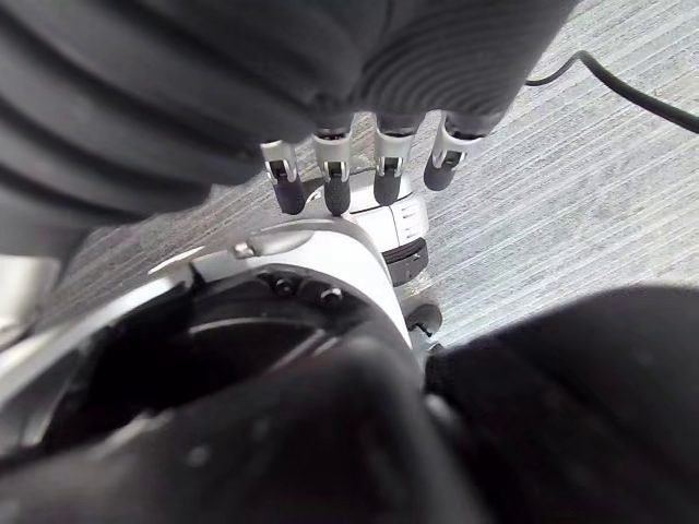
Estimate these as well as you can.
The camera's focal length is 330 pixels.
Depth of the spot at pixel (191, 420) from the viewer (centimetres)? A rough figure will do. 4 centimetres
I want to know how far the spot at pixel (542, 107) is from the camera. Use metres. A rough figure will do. 0.55 metres
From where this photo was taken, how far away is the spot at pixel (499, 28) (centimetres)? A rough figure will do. 7 centimetres
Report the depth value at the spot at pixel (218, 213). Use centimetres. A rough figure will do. 61 centimetres
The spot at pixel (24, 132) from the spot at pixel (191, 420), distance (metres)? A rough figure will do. 0.05 metres
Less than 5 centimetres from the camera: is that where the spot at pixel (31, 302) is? nope
